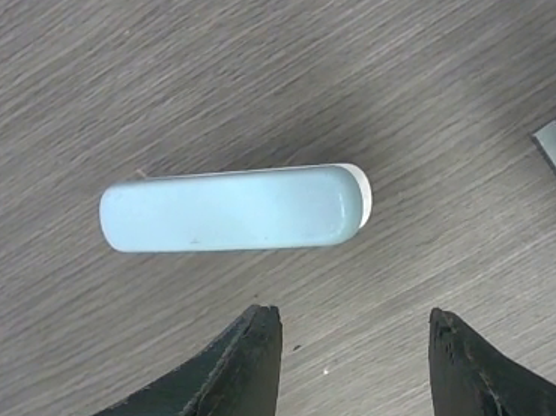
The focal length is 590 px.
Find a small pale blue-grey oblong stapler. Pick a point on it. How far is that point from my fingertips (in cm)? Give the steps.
Where the fingertips would meet: at (351, 319), depth ~ 14.9 cm
Small pale blue-grey oblong stapler: at (305, 206), depth ~ 20.7 cm
Ahead = object depth - fingertip depth = 20.7 - 14.9 = 5.8 cm
Right of the fingertips ~ -1.7 cm
Down from the fingertips ~ -3.2 cm
Straight-line distance = sqrt(ahead**2 + right**2 + down**2) = sqrt(5.8**2 + (-1.7)**2 + (-3.2)**2) = 6.8 cm
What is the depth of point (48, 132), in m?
0.26
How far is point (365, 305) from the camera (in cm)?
26.6
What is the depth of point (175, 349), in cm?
27.4
